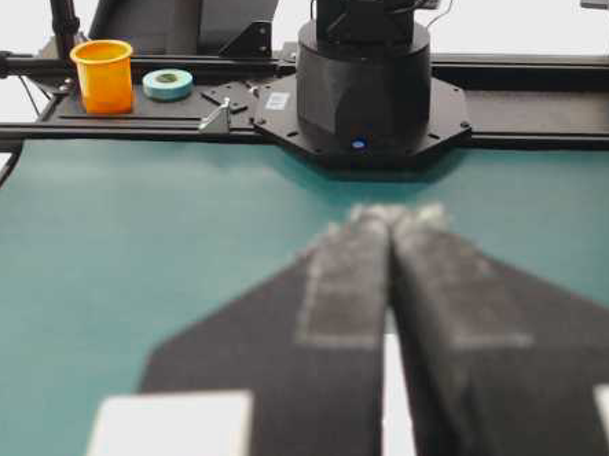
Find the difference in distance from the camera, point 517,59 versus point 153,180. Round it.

16 centimetres

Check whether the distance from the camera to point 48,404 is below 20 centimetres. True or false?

False

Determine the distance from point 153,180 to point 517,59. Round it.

41 centimetres

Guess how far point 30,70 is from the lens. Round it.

95 centimetres

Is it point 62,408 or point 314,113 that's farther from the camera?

Point 314,113

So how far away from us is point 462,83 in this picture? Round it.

91 centimetres

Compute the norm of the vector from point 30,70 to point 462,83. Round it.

46 centimetres

